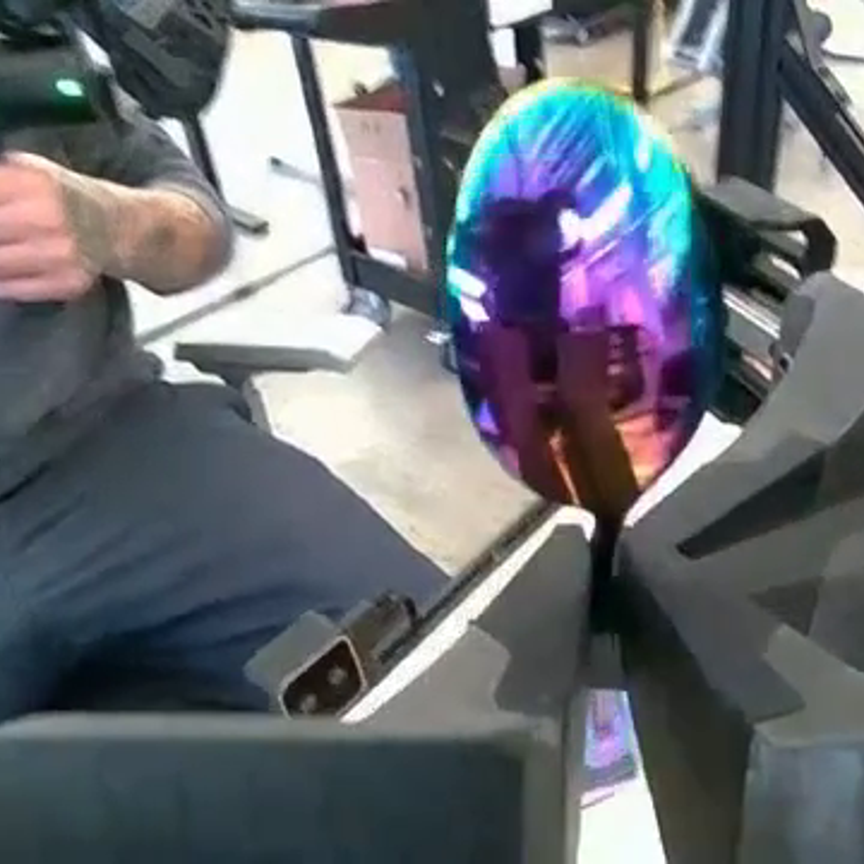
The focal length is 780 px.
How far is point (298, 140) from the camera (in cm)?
335.0
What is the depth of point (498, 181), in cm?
9.0
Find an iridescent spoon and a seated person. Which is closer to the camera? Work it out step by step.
Iridescent spoon: pixel (574, 286), depth ~ 9.0 cm
Seated person: pixel (34, 481), depth ~ 66.3 cm
Comparison: 9.0 < 66.3
Closer: iridescent spoon
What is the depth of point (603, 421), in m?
0.096
